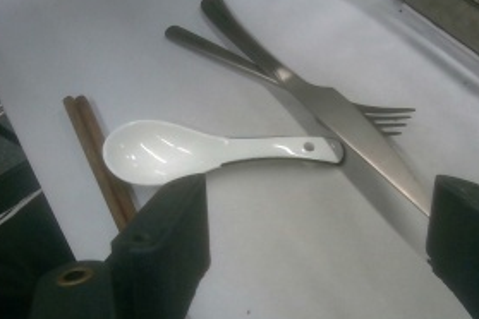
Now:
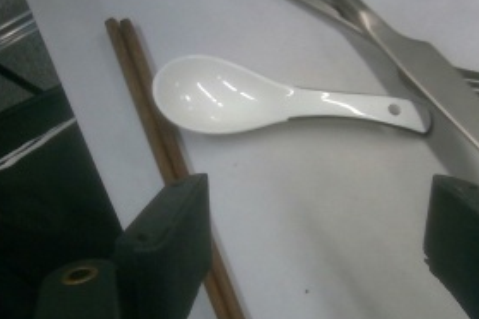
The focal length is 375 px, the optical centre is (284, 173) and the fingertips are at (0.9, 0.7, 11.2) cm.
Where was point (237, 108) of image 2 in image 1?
[177, 161]
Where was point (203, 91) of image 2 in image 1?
[146, 150]
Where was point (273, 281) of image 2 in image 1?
[220, 308]
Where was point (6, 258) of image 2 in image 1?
out of view
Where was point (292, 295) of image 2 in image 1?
[236, 317]
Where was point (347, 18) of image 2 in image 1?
[267, 74]
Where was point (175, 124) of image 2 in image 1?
[126, 181]
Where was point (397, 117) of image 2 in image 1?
[312, 152]
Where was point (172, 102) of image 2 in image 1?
[120, 162]
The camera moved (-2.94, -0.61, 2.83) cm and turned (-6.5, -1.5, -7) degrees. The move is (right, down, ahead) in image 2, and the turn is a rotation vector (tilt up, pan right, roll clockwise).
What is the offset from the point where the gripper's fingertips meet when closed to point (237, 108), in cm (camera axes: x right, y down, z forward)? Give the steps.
Same point in image 1: (177, 161)
Lens distortion: small
Corrected for the turn = (177, 161) rotated by (6.5, 1.5, 7) degrees = (191, 106)
Disparity in x = 191 - 237 = -46 px
Pixels from centre = 191 - 284 = -93 px
Depth = (focal length * move right - pixels from centre * move ahead) / disparity = (375 * (-2.94) - (-93) * 2.83) / (-46) = (-1102.5 - (-263.19)) / (-46) = -839.31 / (-46) = 18.2 cm
Right of the camera = (x - centre x) * depth / focal length = (237 - 284) * 18.2 / 375 = -2.3 cm
Down from the camera = (y - centre y) * depth / focal length = (108 - 173) * 18.2 / 375 = -3.2 cm
Offset = (right, down, depth) - fingertips = (-2.3, -3.2, 18.2) - (0.9, 0.7, 11.2) = (-3.2, -3.9, 7.0) cm
Would the fingertips close on that exact spot? no
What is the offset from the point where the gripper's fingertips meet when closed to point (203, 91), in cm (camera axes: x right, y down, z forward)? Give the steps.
Same point in image 1: (146, 150)
Lens distortion: small
Corrected for the turn = (146, 150) rotated by (6.5, 1.5, 7) degrees = (161, 91)
Disparity in x = 161 - 203 = -42 px
Pixels from centre = 161 - 284 = -123 px
Depth = (focal length * move right - pixels from centre * move ahead) / disparity = (375 * (-2.94) - (-123) * 2.83) / (-42) = (-1102.5 - (-348.09)) / (-42) = -754.41 / (-42) = 18.0 cm
Right of the camera = (x - centre x) * depth / focal length = (203 - 284) * 18.0 / 375 = -3.9 cm
Down from the camera = (y - centre y) * depth / focal length = (91 - 173) * 18.0 / 375 = -3.9 cm
Offset = (right, down, depth) - fingertips = (-3.9, -3.9, 18.0) - (0.9, 0.7, 11.2) = (-4.8, -4.6, 6.8) cm
Would the fingertips close on that exact spot? no
